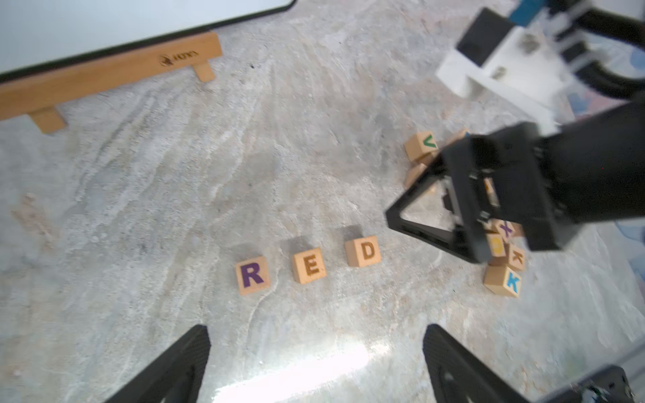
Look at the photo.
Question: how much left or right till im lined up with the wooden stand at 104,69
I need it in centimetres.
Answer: 18.4 to the left

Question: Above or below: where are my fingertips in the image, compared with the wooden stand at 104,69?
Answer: below

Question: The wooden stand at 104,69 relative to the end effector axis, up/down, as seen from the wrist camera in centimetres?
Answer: 9.8 up

